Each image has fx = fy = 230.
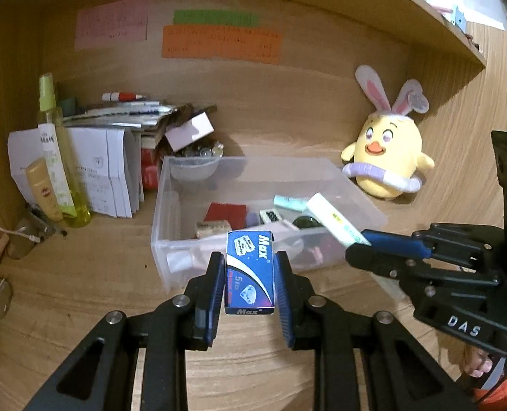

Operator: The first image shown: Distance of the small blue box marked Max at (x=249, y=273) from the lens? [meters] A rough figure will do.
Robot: 0.12 meters
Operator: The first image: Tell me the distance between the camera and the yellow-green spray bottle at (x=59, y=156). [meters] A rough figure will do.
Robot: 0.19 meters
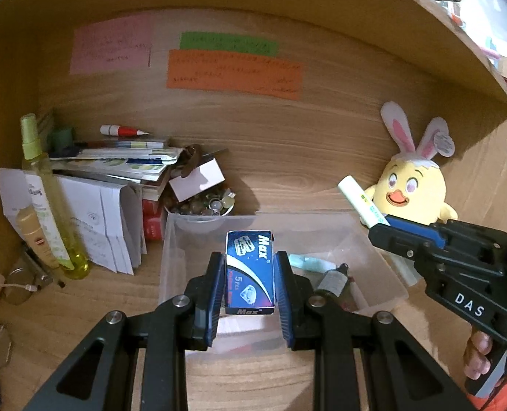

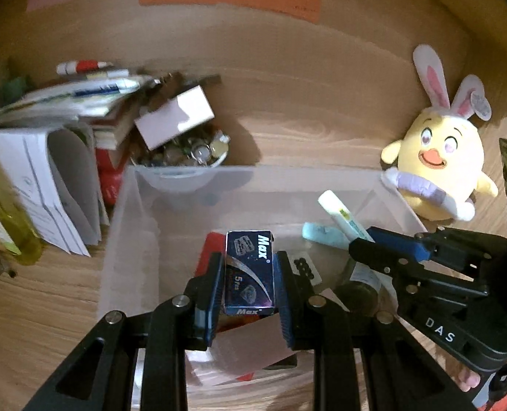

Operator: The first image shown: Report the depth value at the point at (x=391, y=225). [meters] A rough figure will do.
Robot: 0.35 meters
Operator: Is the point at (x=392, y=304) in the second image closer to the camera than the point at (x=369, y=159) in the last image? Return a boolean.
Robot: true
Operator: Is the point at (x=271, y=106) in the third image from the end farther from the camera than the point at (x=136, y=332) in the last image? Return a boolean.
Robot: true
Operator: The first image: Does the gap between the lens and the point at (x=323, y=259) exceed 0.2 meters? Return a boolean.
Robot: true
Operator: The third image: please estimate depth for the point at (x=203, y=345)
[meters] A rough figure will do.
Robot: 0.07 meters
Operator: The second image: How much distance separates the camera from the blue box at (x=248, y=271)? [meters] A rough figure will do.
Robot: 0.12 meters
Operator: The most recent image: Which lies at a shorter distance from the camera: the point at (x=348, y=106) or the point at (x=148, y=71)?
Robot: the point at (x=148, y=71)
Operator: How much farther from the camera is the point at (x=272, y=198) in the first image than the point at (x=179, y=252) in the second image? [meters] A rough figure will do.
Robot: 0.09 meters
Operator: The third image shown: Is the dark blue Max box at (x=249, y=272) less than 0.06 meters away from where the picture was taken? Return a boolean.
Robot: false
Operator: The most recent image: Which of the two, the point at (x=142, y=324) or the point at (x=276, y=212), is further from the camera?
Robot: the point at (x=276, y=212)
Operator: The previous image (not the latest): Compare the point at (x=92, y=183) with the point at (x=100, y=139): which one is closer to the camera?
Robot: the point at (x=92, y=183)
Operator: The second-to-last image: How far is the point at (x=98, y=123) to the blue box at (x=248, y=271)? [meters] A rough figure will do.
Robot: 0.35 meters
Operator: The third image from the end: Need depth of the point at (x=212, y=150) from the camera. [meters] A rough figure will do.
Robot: 0.36 meters
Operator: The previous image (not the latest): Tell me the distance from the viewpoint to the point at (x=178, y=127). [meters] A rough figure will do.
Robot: 0.32 meters
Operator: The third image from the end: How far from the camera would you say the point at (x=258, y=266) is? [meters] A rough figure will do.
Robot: 0.12 meters
